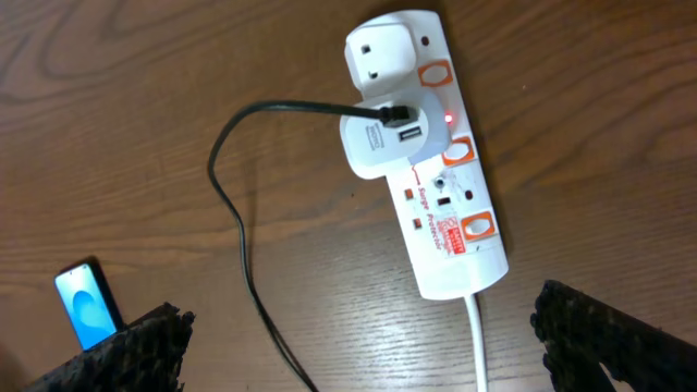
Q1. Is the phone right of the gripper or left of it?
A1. left

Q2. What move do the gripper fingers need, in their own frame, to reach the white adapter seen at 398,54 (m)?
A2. right: 0.035 meters, then up: 0.058 meters, then forward: 0.185 meters

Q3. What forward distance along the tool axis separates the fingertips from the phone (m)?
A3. about 0.250 meters

